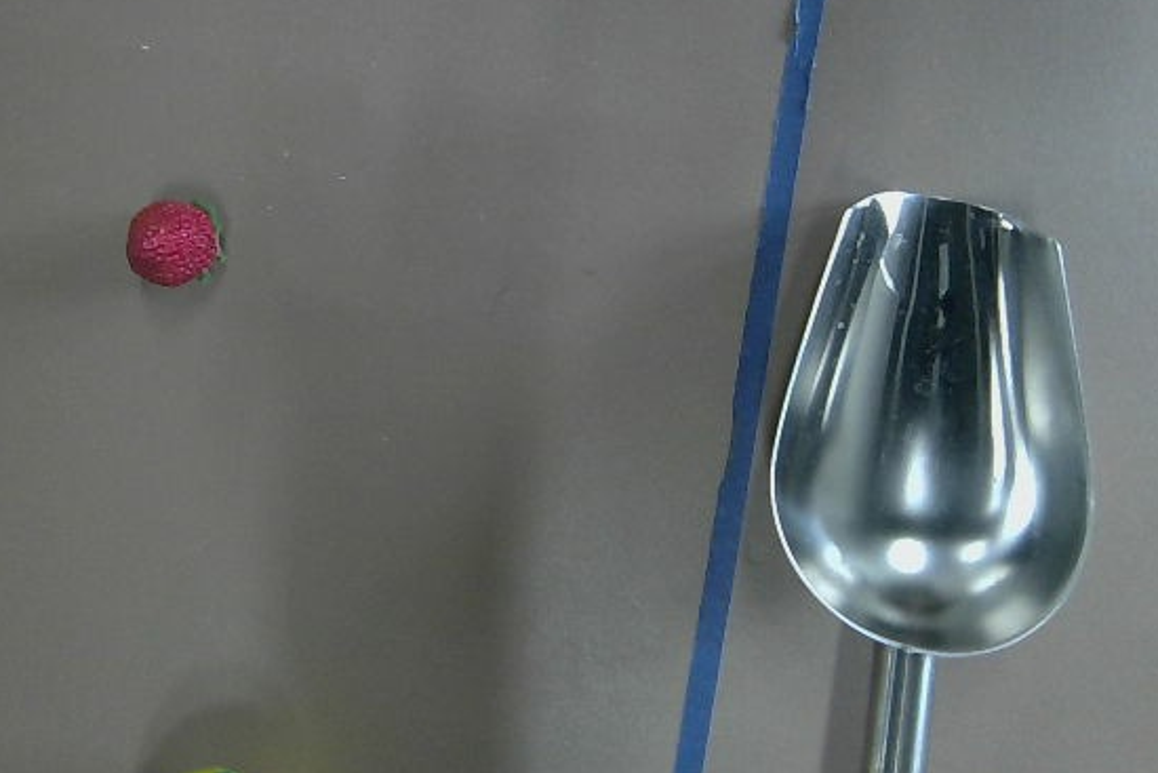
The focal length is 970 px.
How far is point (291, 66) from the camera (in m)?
0.362
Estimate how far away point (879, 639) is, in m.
0.307
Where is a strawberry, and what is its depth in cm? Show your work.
Location: (171, 234)
Edges: (127, 243), (220, 243)
Span in the image = 220 - 127 = 93 px
Real span ≈ 3.1 cm
Depth = focal length · real span / span in the image = 970 · 3.1 / 93 = 32.3 cm
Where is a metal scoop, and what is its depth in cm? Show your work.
Location: (929, 456)
Edges: (930, 199), (930, 681)
Span in the image = 681 - 199 = 482 px
Real span ≈ 16.1 cm
Depth = focal length · real span / span in the image = 970 · 16.1 / 482 = 32.4 cm
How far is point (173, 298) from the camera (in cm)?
36.6
